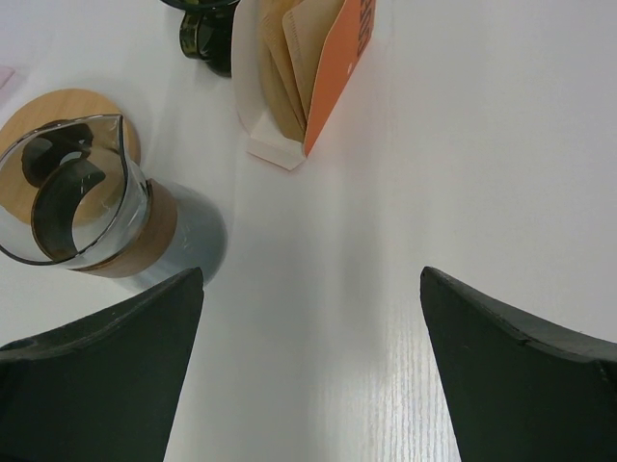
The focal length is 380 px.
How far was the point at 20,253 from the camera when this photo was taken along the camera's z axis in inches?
6.86

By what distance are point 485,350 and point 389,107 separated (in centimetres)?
25.8

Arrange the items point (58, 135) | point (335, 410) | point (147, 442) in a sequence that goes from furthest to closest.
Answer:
point (335, 410) > point (58, 135) > point (147, 442)

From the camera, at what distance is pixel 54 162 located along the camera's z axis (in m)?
0.201

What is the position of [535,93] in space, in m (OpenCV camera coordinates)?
(0.182, -0.114, 0.304)

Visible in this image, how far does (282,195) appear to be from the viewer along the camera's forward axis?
30.3 cm

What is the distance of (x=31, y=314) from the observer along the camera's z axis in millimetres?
296

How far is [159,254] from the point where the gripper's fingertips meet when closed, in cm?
11.0

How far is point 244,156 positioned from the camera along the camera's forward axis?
1.029 ft

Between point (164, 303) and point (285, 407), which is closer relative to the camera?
point (164, 303)

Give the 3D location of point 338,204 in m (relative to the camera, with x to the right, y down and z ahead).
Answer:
(0.020, -0.023, 0.297)

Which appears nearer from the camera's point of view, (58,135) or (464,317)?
(464,317)

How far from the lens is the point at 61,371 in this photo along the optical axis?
6.7 cm

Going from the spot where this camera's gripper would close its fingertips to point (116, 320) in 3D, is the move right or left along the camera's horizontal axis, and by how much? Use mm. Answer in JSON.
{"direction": "left", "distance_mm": 47}

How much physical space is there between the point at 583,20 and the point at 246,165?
309 mm

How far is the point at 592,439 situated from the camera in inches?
2.44

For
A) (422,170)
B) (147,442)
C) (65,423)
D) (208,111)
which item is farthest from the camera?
(208,111)

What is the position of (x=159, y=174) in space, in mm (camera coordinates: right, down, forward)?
(-129, -50, 316)

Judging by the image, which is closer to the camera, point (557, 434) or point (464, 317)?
point (557, 434)

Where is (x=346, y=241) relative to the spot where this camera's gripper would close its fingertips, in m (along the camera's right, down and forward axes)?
(0.027, -0.011, 0.140)

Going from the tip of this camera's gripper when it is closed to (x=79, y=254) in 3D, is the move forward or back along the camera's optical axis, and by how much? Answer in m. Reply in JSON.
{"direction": "forward", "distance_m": 0.019}

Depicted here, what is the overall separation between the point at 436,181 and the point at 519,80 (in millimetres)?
114

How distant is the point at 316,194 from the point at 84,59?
26.1cm

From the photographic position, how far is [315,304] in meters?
0.280

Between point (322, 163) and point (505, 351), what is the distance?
24.1 cm

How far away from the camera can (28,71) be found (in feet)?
1.159

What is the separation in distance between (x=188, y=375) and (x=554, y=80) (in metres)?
0.372
